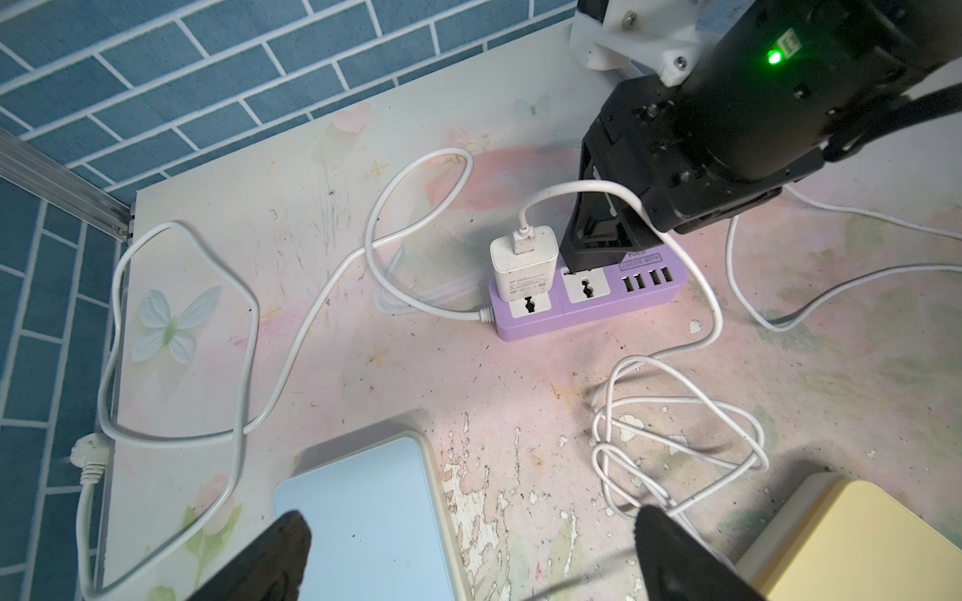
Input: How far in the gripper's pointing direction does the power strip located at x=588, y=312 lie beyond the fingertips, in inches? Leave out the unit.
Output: 7.3
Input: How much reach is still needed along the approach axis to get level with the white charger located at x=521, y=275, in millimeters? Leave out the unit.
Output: 159
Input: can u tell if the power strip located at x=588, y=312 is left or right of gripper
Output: right
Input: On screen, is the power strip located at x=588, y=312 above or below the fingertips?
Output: above
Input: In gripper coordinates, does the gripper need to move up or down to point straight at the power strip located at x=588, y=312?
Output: down
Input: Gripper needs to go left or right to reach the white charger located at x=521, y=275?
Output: right
